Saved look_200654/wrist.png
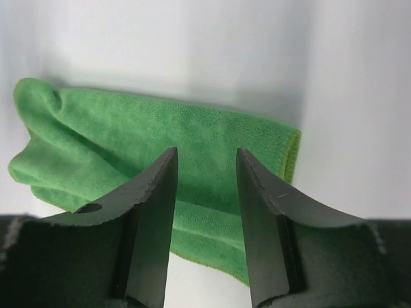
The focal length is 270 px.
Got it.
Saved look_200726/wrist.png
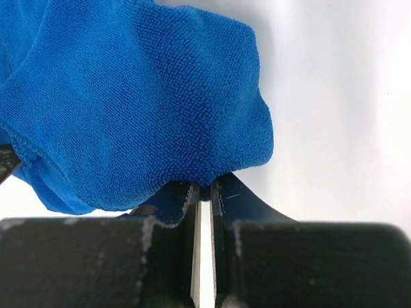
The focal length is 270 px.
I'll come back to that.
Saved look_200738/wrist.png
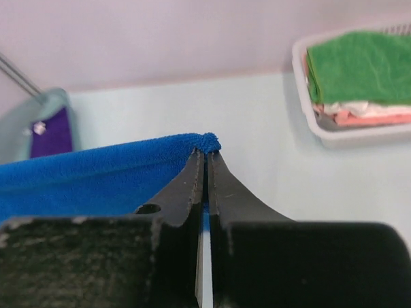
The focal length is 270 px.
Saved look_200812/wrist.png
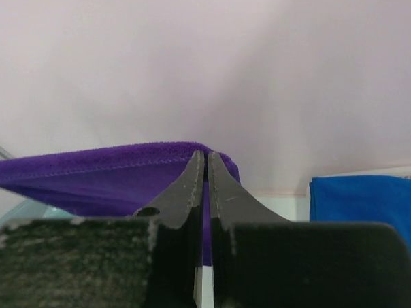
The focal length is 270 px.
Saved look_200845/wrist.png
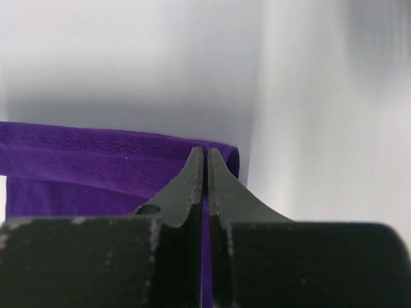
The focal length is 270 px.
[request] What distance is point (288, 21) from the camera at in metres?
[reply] 0.235 m
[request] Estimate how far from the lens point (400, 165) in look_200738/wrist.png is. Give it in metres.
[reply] 0.500 m
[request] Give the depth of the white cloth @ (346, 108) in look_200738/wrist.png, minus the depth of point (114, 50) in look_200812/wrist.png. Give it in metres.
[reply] 0.113 m
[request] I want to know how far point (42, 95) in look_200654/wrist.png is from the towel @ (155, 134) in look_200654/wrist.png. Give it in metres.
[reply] 0.137 m
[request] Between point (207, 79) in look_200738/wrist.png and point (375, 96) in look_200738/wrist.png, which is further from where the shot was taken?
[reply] point (207, 79) in look_200738/wrist.png
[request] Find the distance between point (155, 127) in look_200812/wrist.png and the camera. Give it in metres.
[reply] 0.480 m
